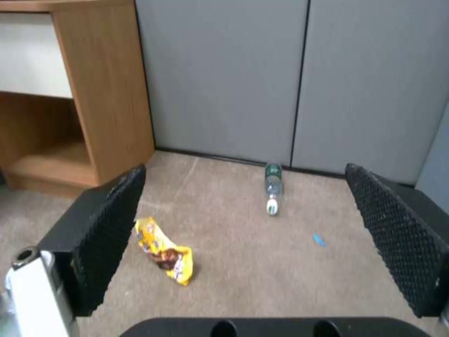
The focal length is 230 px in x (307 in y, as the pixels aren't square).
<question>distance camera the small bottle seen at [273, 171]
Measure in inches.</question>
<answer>29 in</answer>
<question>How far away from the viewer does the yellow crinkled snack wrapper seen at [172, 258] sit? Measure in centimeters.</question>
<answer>55 cm</answer>
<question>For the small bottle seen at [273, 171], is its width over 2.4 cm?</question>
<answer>Yes</answer>
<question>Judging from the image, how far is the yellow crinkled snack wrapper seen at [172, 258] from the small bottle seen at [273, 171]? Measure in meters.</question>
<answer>0.38 m</answer>
